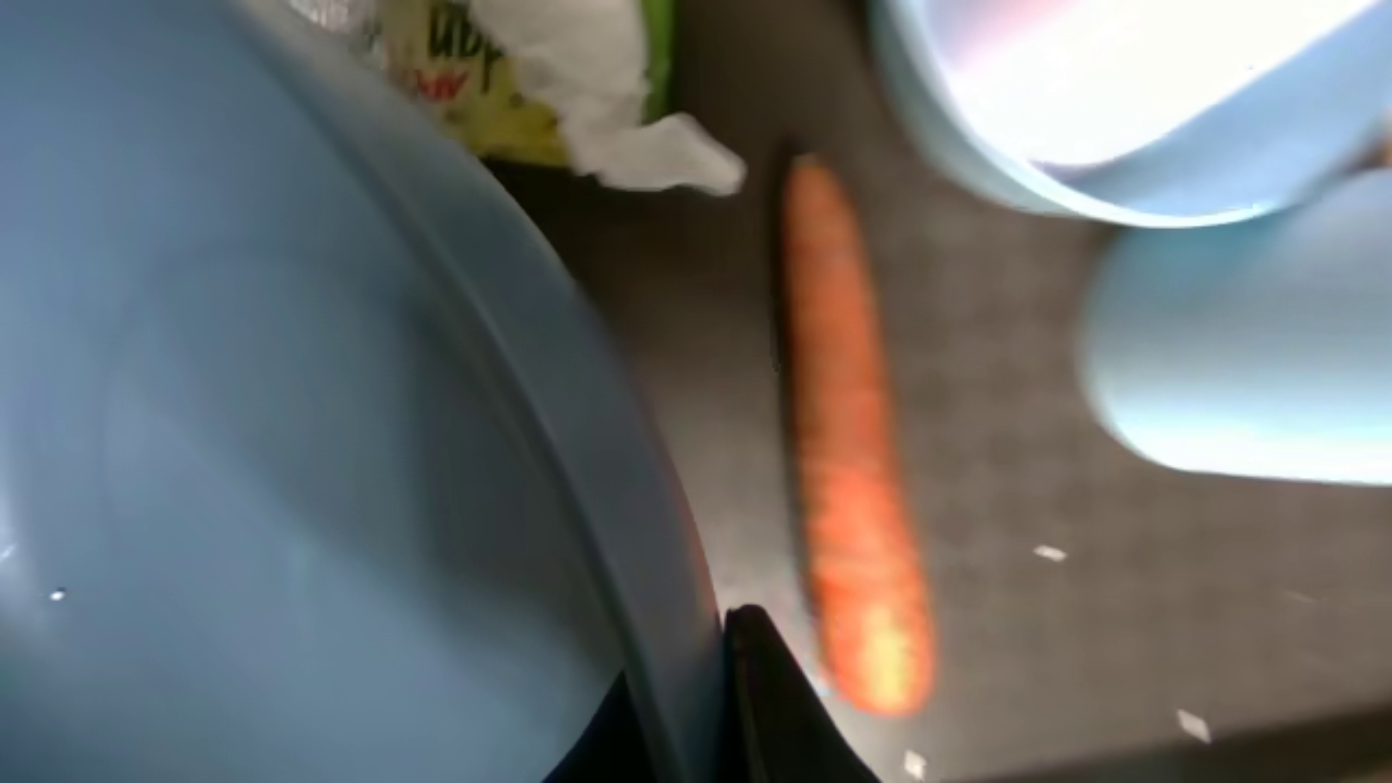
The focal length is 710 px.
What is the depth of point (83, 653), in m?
0.142
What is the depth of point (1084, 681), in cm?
19.5
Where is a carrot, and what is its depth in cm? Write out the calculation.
Pixel: (847, 523)
Endpoints: (790, 152), (889, 713)
Size in the image = sqrt((889 - 790)^2 + (713 - 152)^2) = 570 px
Actual size: about 13.9 cm
Depth = focal length * actual size / size in the image = 710 * 13.9 / 570 = 17.3 cm
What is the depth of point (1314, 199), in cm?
14.2
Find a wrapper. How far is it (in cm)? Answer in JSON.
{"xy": [544, 79], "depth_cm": 16.1}
